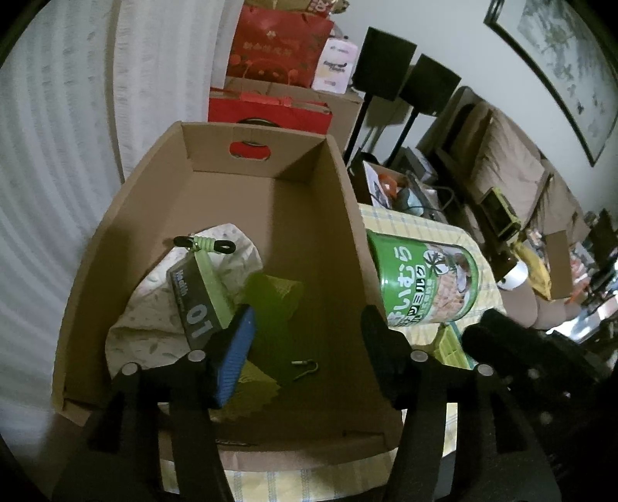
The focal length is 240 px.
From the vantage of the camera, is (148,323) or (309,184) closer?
(148,323)

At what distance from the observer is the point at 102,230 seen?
0.143 m

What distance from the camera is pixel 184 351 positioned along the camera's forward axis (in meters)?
0.153

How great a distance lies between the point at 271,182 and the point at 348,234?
19.6 cm

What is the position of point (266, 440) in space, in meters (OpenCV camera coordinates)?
(-0.036, 0.166, 0.155)

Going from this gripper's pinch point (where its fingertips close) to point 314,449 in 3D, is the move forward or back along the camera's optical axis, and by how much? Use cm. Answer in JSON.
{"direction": "back", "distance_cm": 3.3}

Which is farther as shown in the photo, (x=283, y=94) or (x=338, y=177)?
(x=283, y=94)

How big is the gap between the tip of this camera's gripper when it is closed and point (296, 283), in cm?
7.7

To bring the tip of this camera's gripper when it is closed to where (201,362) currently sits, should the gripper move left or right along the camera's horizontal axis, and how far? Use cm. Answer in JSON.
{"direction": "left", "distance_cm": 3.6}

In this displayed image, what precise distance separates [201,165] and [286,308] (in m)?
0.266

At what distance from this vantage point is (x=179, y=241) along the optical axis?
0.213 m

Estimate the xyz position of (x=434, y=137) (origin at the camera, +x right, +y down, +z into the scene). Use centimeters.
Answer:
(61.1, -53.6, 94.0)

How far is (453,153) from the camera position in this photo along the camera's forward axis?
876 millimetres

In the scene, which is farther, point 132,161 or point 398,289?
point 132,161

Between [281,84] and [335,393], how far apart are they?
2.047 ft

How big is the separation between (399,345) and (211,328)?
132mm

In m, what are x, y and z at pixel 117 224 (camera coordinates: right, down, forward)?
(-0.167, -0.022, 0.161)

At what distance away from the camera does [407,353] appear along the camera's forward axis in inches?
3.00

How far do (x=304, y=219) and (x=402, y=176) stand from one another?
0.593 meters

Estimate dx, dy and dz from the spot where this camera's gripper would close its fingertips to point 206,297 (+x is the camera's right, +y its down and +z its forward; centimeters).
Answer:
(-8.0, 0.4, 4.5)

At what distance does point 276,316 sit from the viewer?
0.191 m

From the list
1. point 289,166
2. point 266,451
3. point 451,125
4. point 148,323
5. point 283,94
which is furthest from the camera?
point 451,125

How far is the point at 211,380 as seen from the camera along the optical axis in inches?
2.59

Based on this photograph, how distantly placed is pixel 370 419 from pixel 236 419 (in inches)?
4.47

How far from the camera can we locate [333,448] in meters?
0.099

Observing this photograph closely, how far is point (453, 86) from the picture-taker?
61.9 cm

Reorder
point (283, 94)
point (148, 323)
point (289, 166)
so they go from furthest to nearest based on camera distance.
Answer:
1. point (283, 94)
2. point (289, 166)
3. point (148, 323)
